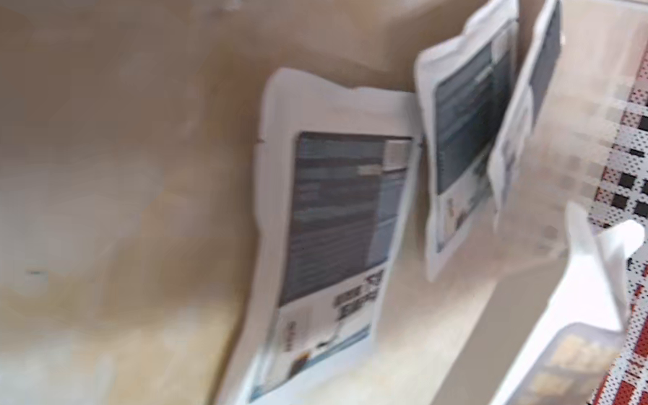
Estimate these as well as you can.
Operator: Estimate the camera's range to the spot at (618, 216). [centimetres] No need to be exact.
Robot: Roughly 65 centimetres.
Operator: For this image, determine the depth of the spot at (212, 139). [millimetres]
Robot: The depth is 148 millimetres.
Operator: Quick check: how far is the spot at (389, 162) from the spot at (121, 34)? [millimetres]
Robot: ~109 millimetres
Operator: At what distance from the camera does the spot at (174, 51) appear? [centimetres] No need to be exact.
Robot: 13 centimetres or so.
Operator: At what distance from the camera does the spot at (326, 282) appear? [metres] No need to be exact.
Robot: Around 0.20 metres.
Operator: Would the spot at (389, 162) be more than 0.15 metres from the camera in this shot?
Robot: yes
